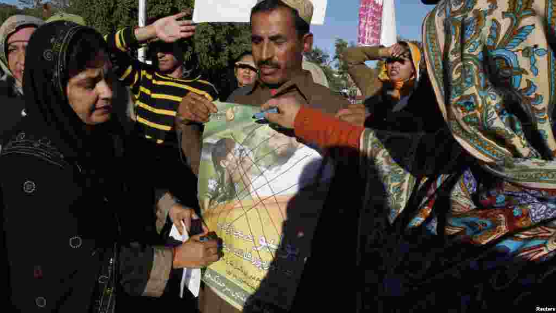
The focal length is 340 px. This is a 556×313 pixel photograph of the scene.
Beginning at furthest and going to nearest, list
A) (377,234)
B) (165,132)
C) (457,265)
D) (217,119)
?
(165,132) > (217,119) > (377,234) > (457,265)

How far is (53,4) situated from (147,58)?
26.4 metres

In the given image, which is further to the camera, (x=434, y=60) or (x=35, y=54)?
(x=35, y=54)

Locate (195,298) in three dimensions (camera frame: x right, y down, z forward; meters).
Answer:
(-0.81, 1.40, 3.30)

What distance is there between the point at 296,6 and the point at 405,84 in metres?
2.50

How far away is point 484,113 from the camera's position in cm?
97

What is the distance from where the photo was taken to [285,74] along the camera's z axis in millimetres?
2131

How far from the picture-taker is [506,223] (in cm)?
116

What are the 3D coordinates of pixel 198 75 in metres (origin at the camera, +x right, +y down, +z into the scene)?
(-0.92, -0.94, 3.90)

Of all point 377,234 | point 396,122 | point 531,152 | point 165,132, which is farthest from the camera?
point 165,132

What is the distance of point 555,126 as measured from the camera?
3.30ft

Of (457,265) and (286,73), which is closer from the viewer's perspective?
(457,265)

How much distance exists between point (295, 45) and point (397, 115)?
92cm

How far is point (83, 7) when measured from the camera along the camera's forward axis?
9.50m

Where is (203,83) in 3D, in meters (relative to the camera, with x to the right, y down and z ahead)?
(-0.82, -0.80, 3.71)

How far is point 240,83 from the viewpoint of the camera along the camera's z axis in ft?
18.1

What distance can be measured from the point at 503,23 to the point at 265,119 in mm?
1222

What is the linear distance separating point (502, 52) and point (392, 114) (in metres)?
1.85

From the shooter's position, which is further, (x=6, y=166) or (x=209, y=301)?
(x=209, y=301)

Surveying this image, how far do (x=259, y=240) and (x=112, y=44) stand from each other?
252cm

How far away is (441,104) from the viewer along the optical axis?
1085 mm

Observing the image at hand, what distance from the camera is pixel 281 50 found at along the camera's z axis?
208 cm

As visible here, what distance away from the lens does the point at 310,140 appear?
67.0 inches
